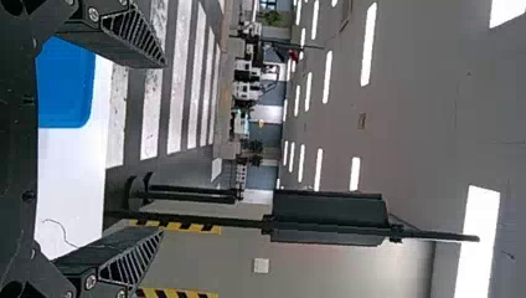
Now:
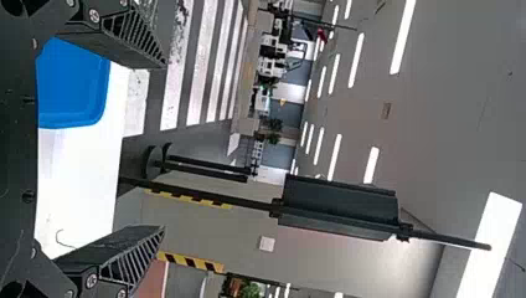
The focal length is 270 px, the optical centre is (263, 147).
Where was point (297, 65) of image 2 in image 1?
[271, 86]
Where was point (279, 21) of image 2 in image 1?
[250, 47]
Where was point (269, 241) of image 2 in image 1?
[263, 262]
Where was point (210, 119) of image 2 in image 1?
[191, 146]
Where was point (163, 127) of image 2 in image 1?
[143, 156]
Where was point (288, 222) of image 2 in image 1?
[281, 238]
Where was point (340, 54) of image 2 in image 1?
[312, 72]
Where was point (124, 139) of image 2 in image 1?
[104, 171]
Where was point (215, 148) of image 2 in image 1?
[198, 174]
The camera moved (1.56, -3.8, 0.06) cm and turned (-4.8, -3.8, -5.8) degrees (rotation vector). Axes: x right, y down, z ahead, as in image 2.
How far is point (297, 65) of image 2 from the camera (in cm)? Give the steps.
In image 1: (271, 86)
Lens distortion: small
Without the rotation = (271, 86) rotated by (4.8, 3.8, 5.8) degrees = (297, 63)
Disparity in y = 63 − 65 = -2 px, too small to triangulate
Estimated depth ≈ 1081.8 cm
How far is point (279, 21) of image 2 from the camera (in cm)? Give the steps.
In image 1: (250, 47)
Lens distortion: small
Without the rotation = (250, 47) rotated by (4.8, 3.8, 5.8) degrees = (279, 20)
Disparity in y = 20 − 21 = -1 px, too small to triangulate
Estimated depth ≈ 797.3 cm
